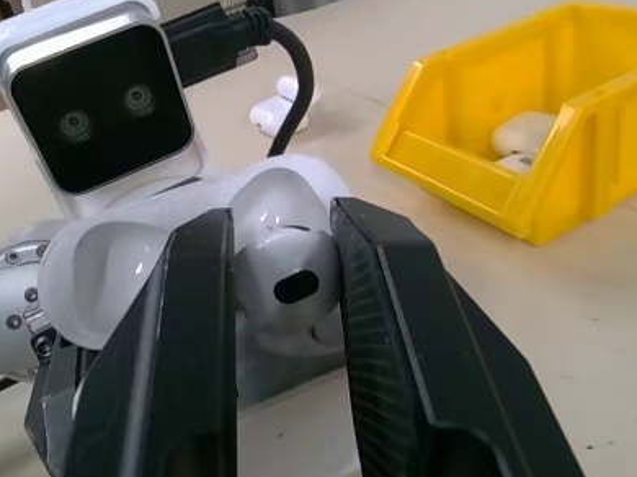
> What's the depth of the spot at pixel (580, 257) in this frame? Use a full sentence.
Relative to the camera, the spot at pixel (580, 257) sits at a depth of 33.3 centimeters.
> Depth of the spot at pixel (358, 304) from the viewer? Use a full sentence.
In camera coordinates, the spot at pixel (358, 304) has a depth of 8.2 centimeters.
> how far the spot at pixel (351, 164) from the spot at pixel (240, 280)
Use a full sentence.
Between the spot at pixel (351, 164) and the spot at pixel (240, 280), the distance is 36.5 centimeters.
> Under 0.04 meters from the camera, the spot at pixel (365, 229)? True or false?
False.
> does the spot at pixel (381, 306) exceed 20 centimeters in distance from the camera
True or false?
False.
